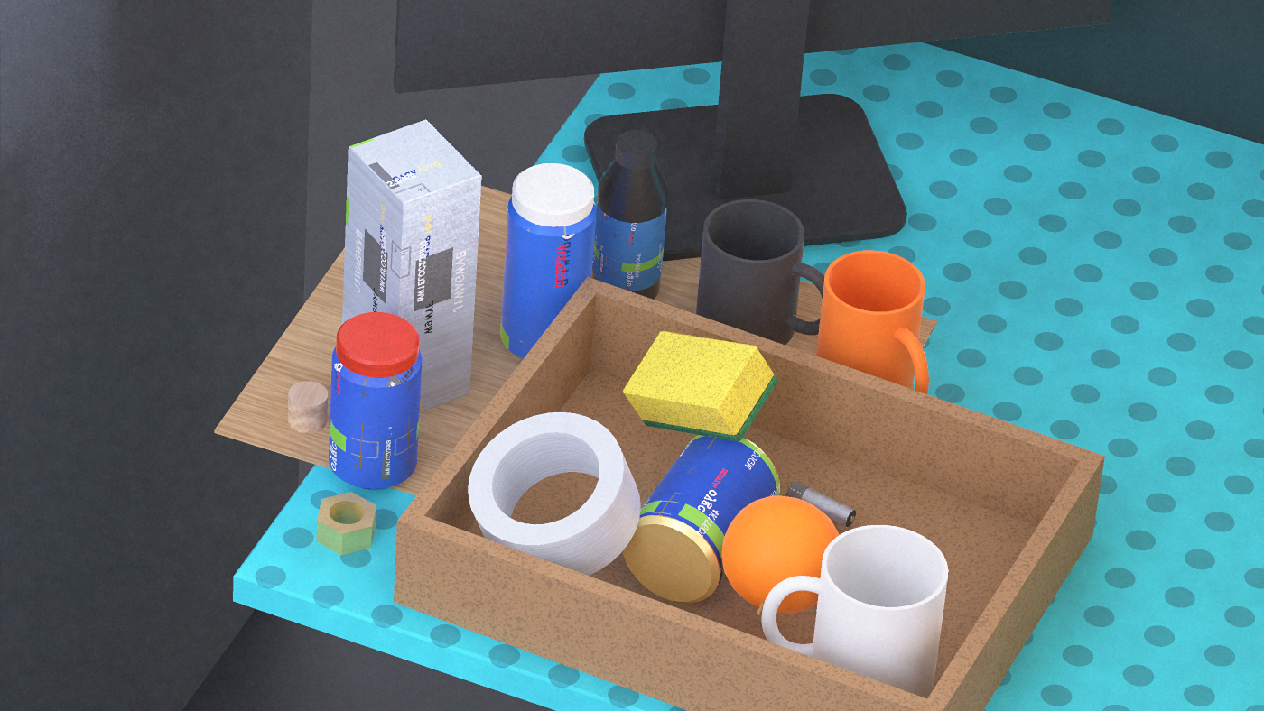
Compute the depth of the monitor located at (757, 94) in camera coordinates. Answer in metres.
4.18 m
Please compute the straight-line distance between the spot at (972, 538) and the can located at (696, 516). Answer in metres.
0.22 m
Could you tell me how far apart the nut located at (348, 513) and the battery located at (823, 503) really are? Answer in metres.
0.33 m
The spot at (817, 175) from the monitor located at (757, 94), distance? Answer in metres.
0.11 m
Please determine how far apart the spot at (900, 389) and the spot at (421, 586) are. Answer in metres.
0.38 m
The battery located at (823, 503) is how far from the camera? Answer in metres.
3.97 m
